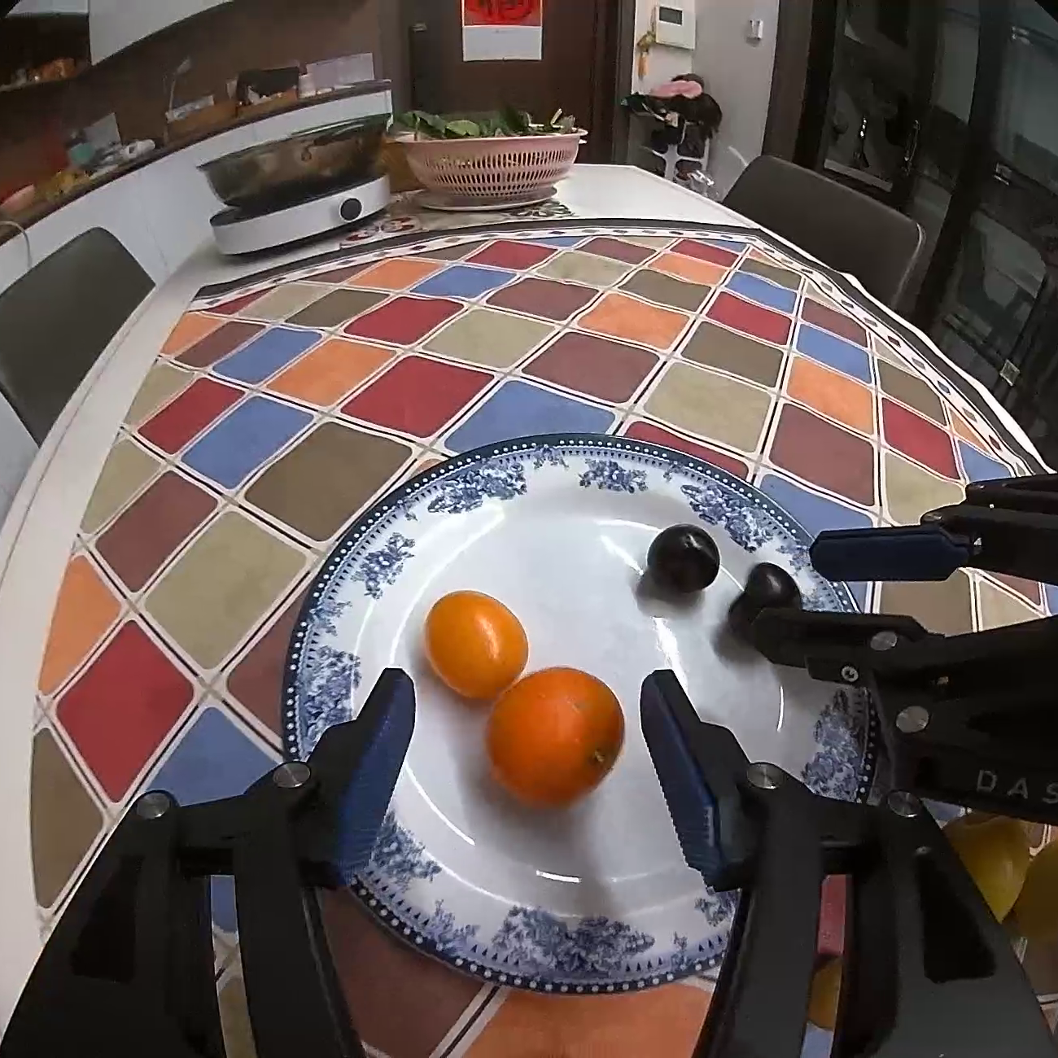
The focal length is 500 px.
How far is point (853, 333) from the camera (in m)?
0.358
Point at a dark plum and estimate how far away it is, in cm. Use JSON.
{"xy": [684, 553], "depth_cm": 17.8}
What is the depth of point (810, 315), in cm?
36.9
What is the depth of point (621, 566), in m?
0.198
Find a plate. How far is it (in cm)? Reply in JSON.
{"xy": [580, 898], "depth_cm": 12.2}
